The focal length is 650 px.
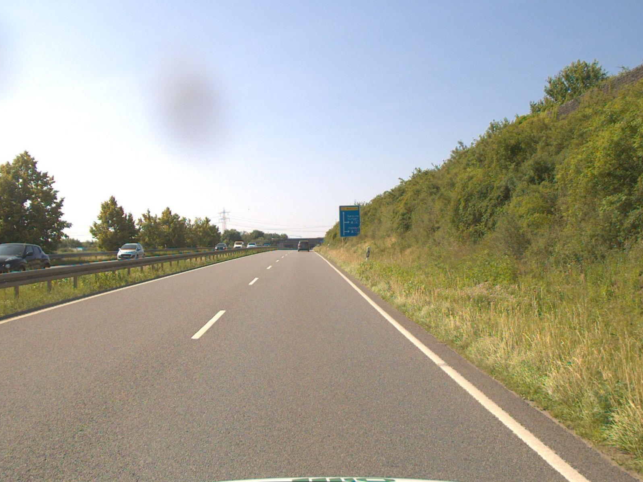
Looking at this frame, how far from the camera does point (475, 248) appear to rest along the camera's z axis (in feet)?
82.8

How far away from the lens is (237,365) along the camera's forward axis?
25.8ft

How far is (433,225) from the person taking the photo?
117 ft

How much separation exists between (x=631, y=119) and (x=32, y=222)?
142ft

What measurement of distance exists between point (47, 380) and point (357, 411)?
11.2ft

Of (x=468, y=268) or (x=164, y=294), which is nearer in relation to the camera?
(x=164, y=294)

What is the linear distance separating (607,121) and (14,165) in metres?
45.1

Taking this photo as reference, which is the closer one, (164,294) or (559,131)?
(164,294)

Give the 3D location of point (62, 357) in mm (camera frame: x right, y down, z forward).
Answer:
(-3335, 1431, 8305)

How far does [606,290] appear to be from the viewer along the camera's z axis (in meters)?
12.9

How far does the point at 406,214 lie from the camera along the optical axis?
145 ft

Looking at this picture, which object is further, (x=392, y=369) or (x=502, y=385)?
(x=392, y=369)

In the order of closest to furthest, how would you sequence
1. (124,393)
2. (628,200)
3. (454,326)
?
(124,393), (454,326), (628,200)

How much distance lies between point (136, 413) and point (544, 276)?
1274cm

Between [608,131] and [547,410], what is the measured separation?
33.4 feet

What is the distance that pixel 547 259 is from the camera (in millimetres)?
17717

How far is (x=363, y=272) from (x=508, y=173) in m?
6.39

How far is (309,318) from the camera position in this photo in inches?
501

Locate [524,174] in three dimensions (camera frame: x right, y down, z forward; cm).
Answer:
(681, -213, 2190)

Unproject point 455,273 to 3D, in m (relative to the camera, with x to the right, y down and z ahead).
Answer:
(4.46, 1.02, 21.70)

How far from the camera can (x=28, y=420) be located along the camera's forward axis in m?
5.40

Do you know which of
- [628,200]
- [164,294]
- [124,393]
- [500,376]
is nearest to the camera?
[124,393]

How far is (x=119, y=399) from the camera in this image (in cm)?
623
